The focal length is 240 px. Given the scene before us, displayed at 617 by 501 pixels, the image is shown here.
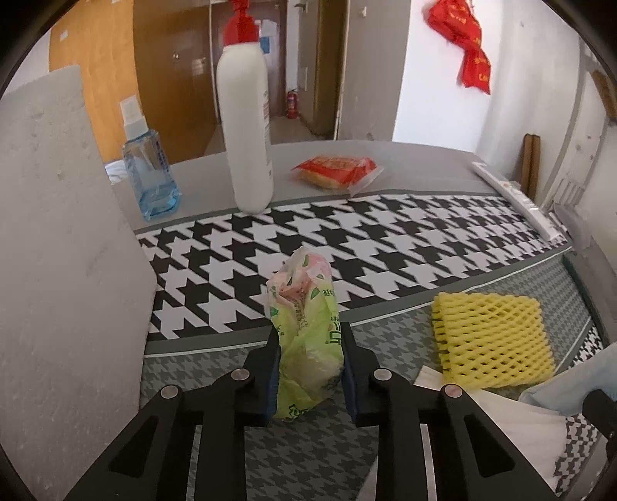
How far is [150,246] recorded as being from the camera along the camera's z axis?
17.8 centimetres

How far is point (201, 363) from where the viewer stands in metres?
0.118

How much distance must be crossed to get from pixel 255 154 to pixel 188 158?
6.042 ft

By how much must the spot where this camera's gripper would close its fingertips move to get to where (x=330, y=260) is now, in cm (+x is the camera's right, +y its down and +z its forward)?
(1.5, -4.1, 4.1)

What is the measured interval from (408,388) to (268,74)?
3741 millimetres

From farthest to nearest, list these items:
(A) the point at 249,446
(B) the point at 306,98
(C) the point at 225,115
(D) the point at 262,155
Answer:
(B) the point at 306,98
(D) the point at 262,155
(C) the point at 225,115
(A) the point at 249,446

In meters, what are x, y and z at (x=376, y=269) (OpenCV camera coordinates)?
(0.047, 0.001, 0.167)

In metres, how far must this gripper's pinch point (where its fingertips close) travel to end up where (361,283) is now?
0.051

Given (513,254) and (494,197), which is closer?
(513,254)

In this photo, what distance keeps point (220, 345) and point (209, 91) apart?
11.252ft

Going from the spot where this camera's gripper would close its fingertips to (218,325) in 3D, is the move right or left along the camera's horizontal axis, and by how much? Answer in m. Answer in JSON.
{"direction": "left", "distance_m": 0.056}

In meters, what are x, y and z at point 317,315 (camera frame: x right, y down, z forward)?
(0.003, 0.020, 0.099)

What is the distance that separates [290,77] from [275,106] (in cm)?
50.8

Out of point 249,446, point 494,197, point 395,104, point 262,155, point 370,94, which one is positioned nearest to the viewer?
point 249,446

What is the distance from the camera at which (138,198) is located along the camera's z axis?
0.184 meters

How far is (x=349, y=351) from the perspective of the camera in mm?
94

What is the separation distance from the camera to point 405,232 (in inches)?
7.69

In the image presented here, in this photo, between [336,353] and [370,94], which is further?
[370,94]

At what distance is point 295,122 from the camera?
281.3 cm

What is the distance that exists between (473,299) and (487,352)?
3.9cm

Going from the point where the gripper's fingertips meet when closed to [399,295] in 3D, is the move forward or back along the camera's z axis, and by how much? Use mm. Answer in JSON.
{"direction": "forward", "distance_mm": 22}

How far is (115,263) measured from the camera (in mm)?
98

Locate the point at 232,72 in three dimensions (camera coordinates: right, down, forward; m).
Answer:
(-0.053, -0.133, 0.114)

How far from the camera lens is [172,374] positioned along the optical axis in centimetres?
11.2

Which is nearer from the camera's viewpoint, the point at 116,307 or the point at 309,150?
the point at 116,307

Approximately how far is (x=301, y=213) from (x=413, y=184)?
0.488 ft

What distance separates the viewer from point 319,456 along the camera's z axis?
0.089 m
